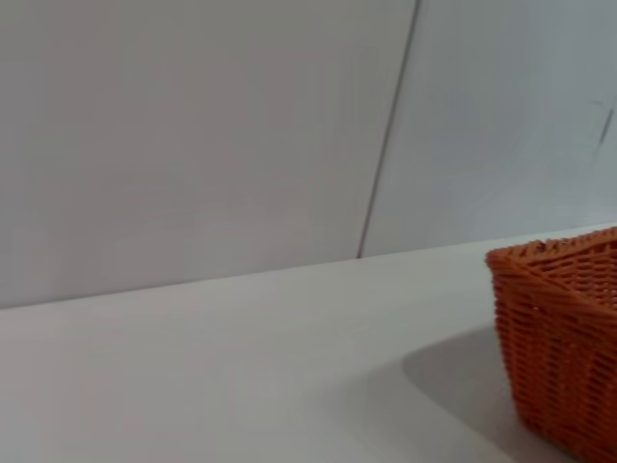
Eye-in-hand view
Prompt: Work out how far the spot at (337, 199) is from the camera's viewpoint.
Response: About 0.559 m.

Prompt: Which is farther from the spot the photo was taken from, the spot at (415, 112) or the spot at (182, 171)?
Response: The spot at (415, 112).

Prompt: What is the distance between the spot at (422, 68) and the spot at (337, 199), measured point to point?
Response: About 0.142 m.

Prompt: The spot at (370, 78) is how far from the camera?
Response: About 0.514 m.

